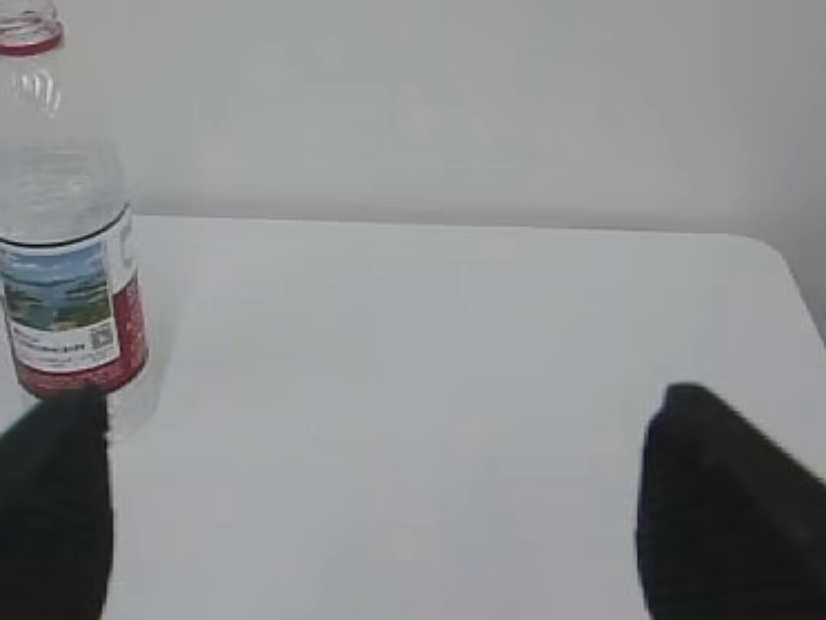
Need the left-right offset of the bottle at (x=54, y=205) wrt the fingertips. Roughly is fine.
Left: 13 centimeters

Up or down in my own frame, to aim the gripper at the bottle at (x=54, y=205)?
Down

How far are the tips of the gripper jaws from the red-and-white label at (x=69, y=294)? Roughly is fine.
About 38 centimeters

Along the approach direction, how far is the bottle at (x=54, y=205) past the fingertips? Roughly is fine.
About 33 centimeters

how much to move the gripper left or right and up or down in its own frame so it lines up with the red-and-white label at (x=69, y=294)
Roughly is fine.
Left: 13 centimeters, then down: 16 centimeters

